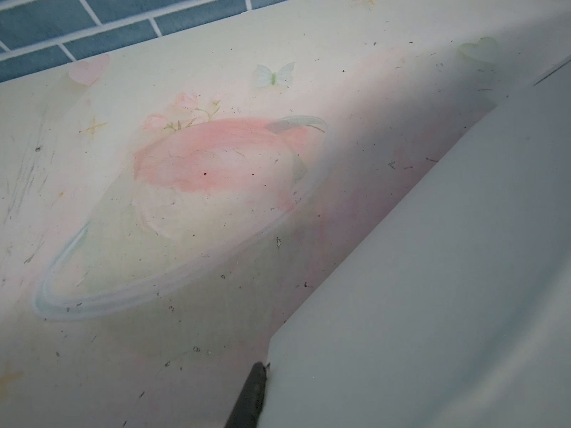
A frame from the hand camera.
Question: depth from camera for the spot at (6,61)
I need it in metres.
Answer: roughly 0.342 metres

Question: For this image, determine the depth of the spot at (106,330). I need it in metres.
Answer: roughly 0.174 metres

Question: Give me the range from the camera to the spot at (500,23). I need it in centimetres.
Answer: roughly 25.1 centimetres

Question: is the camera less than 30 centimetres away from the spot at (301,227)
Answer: yes

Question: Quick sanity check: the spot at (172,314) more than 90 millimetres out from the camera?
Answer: yes

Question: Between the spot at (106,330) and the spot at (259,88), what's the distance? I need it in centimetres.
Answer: roughly 24.2 centimetres

